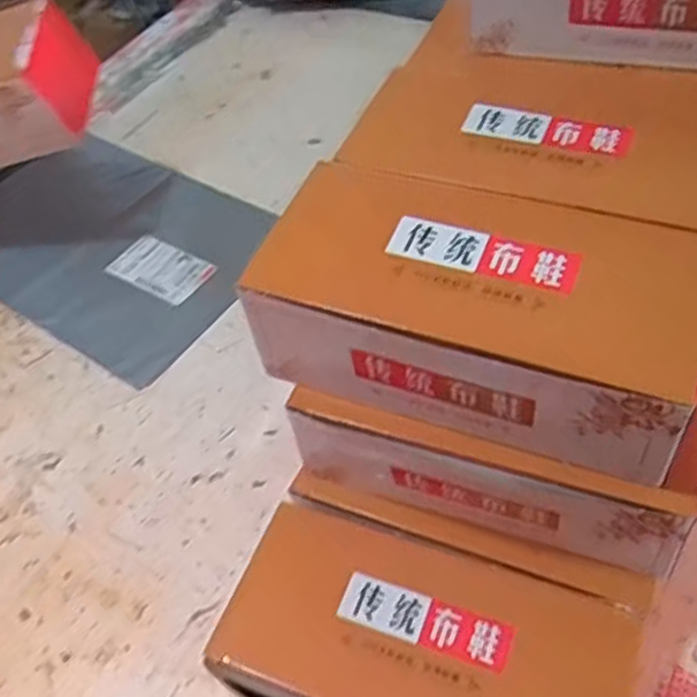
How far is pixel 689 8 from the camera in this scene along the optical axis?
1.882 feet

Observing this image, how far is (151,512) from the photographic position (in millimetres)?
787

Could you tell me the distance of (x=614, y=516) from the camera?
531 millimetres

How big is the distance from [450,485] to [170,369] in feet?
1.416

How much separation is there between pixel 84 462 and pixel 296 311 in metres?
0.424

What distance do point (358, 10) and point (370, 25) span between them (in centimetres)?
3.6

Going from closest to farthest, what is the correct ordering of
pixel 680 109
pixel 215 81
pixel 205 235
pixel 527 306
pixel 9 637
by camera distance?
pixel 527 306, pixel 680 109, pixel 9 637, pixel 205 235, pixel 215 81

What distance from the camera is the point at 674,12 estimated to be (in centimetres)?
57.8

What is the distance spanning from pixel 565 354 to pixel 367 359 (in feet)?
0.442

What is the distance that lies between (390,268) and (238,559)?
36.4 centimetres

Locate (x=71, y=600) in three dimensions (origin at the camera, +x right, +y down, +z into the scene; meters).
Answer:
(-0.256, 0.233, 0.735)

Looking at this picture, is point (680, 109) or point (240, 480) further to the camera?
point (240, 480)

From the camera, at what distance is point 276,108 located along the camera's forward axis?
3.907ft

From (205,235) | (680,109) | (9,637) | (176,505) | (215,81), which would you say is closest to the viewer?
(680,109)

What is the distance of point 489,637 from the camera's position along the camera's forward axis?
0.567 meters

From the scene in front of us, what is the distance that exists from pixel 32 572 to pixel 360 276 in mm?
463

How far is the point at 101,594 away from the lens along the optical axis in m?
0.736

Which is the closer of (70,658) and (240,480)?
(70,658)

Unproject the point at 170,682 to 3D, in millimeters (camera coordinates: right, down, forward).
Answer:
(-152, 286, 680)

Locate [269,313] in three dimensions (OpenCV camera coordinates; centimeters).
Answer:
(-5.3, -2.4, 52.8)

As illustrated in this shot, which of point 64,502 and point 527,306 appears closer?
point 527,306

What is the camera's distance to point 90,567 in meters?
0.753

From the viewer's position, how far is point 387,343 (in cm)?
50.3
